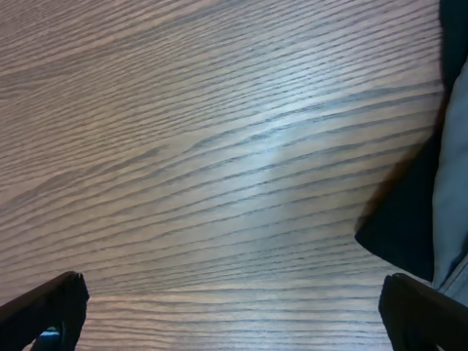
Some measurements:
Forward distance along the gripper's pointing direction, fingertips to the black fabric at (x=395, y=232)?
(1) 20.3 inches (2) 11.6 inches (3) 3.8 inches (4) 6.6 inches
3
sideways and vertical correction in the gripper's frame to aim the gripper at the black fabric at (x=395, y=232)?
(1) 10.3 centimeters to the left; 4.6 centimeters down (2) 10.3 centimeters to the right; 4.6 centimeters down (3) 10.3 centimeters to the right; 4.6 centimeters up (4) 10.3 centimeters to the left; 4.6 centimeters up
2
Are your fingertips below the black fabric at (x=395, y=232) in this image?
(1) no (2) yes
2
